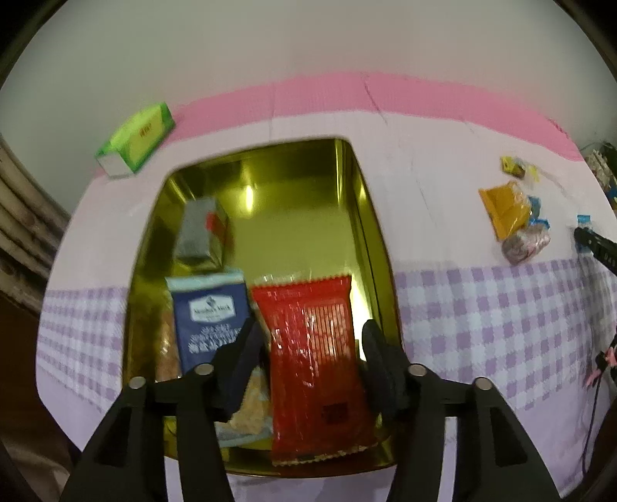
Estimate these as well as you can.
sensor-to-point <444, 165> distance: 0.225 m
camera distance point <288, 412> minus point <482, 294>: -0.049 m
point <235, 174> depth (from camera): 0.211 m
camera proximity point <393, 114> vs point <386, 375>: Point <386, 375>
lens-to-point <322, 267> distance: 0.182 m
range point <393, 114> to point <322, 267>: 0.261 m
